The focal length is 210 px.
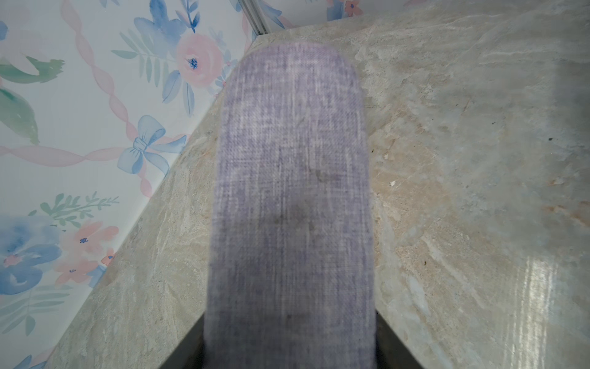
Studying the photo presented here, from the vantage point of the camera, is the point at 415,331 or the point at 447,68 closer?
the point at 415,331

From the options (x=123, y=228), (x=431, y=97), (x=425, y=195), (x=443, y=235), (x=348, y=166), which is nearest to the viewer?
(x=348, y=166)

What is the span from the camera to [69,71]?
405mm

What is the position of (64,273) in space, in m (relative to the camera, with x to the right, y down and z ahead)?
(-0.505, 0.179, 0.461)

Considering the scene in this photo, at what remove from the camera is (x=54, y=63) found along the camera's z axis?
1.275ft

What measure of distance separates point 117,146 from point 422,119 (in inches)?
24.80

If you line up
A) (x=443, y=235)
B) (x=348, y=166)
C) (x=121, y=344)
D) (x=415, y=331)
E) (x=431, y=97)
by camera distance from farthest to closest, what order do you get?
(x=121, y=344) → (x=431, y=97) → (x=443, y=235) → (x=415, y=331) → (x=348, y=166)

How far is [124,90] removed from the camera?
1.557 feet

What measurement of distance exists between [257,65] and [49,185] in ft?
1.916

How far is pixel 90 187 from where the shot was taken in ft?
1.525

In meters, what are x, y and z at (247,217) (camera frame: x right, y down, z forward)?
(-0.014, 0.009, 0.066)

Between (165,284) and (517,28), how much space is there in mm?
691

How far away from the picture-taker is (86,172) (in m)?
0.454

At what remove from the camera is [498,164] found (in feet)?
0.791

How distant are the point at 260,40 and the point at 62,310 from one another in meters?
0.843

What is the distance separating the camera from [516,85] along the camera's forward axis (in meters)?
0.270

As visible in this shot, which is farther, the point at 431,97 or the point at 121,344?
the point at 121,344

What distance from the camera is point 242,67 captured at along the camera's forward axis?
80 millimetres

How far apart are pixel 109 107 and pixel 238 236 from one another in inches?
22.94

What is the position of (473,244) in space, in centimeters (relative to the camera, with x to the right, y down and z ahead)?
(19.6, 5.6, 22.1)

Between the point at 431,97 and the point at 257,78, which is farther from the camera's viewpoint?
the point at 431,97

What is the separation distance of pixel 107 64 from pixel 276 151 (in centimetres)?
59.0

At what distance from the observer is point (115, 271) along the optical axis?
0.472 meters
